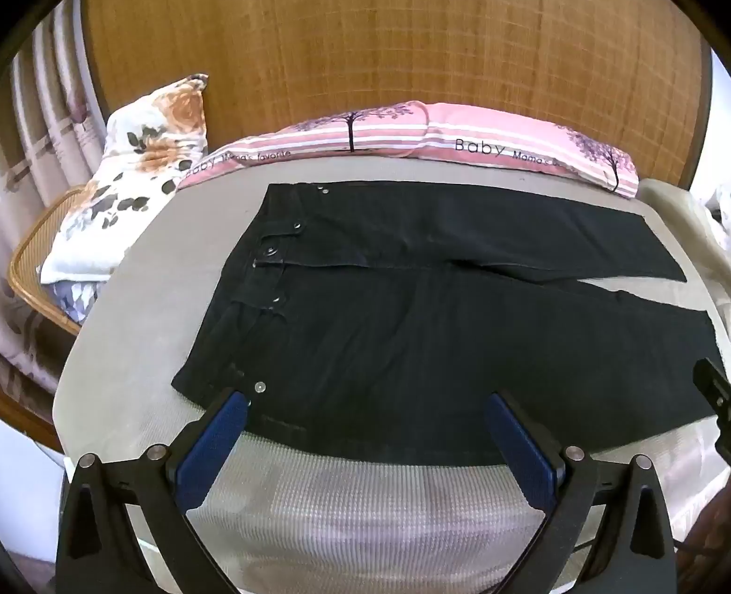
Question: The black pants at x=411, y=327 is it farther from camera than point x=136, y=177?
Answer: no

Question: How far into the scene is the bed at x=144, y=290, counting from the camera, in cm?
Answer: about 34.7 cm

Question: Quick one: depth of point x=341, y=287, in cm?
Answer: about 30.3 cm

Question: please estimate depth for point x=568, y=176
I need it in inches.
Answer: about 18.3 in

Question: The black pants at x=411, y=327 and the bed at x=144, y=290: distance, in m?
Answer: about 0.390 m

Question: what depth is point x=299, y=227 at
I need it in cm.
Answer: about 36.4 cm

